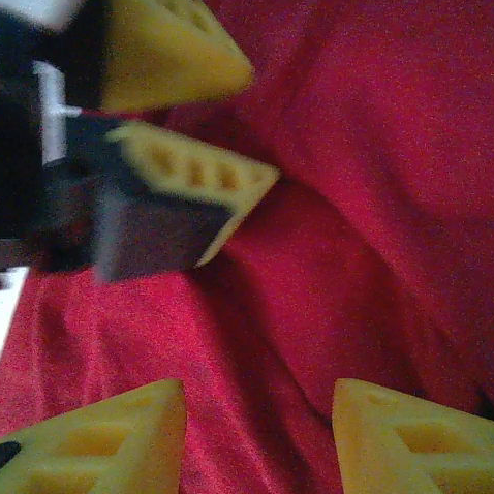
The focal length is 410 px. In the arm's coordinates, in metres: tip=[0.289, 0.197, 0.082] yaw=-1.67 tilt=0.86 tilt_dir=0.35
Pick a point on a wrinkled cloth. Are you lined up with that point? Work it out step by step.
Wrinkled cloth: at (408, 258)
Going straight down, the gripper lands at: (321, 390)
Error right in the image ≈ 0.032 m
Error up in the image ≈ 0.039 m
Image right, in the arm's axes = (cos(yaw), sin(yaw)) = (cos(-1.67), sin(-1.67)) = (-0.099, -0.995)
Image up, in the arm's axes = (-sin(yaw), cos(yaw)) = (0.995, -0.099)
Move = error right × image right + error up × image up = 0.032 × (-0.099, -0.995) + 0.039 × (0.995, -0.099) = (0.036, -0.036) m
New position = tip + move = (0.289, 0.197) + (0.036, -0.036) = (0.325, 0.161) m
Distance to move = √(0.036² + (-0.036)²) = 0.051 m
Lined up (within 0.02 m)? 0.051 ≥ 0.02, so no
